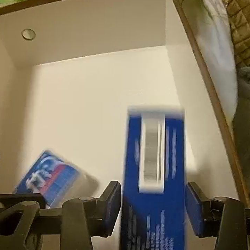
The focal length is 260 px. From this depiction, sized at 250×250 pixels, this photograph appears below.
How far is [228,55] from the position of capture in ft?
1.16

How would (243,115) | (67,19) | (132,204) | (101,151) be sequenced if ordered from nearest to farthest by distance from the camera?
(132,204) < (101,151) < (67,19) < (243,115)

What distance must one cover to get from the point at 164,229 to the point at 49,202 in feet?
0.52

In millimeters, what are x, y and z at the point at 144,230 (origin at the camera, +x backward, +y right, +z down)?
(-111, 8, 47)

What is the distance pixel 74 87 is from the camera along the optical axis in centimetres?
35.1

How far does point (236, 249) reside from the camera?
0.199 ft

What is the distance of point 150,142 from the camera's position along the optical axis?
128 millimetres

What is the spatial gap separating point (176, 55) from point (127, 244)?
9.73 inches

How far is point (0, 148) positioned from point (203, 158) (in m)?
0.25

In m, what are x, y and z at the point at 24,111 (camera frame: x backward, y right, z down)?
(-0.340, -0.139, -0.018)

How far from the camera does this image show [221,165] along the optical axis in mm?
177

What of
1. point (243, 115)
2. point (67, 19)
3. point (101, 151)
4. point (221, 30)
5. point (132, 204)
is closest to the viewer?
point (132, 204)

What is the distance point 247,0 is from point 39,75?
0.39m

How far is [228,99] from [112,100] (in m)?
0.15

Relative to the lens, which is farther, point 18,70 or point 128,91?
point 18,70

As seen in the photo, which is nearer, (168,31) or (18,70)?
(168,31)

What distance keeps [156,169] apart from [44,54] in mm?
310

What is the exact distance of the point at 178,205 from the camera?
0.11 m

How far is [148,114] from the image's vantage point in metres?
0.13

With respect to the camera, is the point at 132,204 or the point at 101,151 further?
the point at 101,151

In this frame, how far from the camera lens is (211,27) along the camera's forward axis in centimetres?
38.9

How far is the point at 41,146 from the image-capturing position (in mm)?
307

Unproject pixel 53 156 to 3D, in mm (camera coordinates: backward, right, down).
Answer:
(-263, -74, 32)
